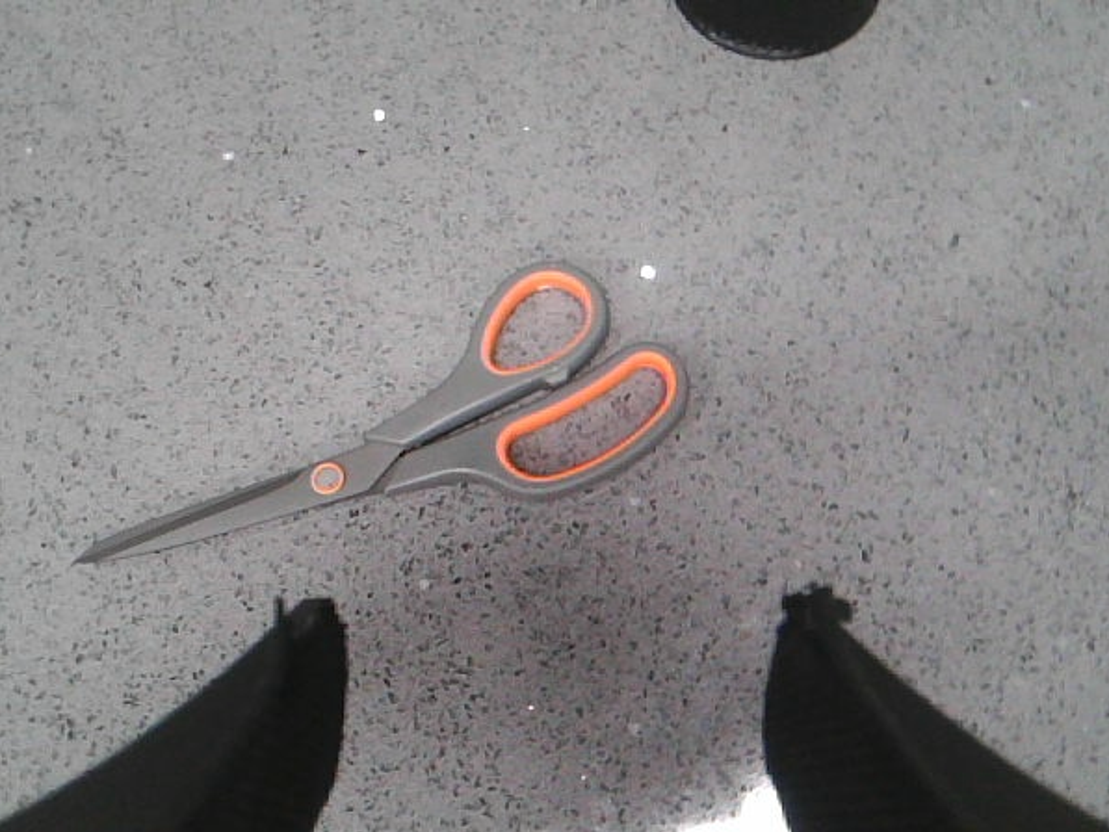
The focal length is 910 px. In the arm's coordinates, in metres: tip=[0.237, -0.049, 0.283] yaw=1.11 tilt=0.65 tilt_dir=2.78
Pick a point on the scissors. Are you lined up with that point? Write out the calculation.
Scissors: at (405, 454)
Spot straight below the gripper: (578, 676)
Error right in the picture ≈ -0.058 m
Error up in the picture ≈ 0.066 m
Picture right, in the arm's axes = (cos(yaw), sin(yaw)) = (cos(1.11), sin(1.11)) = (0.445, 0.896)
Picture up, in the arm's axes = (-sin(yaw), cos(yaw)) = (-0.896, 0.445)
Move = error right · picture right + error up · picture up = -0.058 · (0.445, 0.896) + 0.066 · (-0.896, 0.445) = (-0.085, -0.023) m
Goal = tip + move = (0.237, -0.049) + (-0.085, -0.023) = (0.152, -0.072) m
Length of the move = √((-0.085)² + (-0.023)²) = 0.088 m
Lined up (within 0.02 m)? 0.088 ≥ 0.02, so no
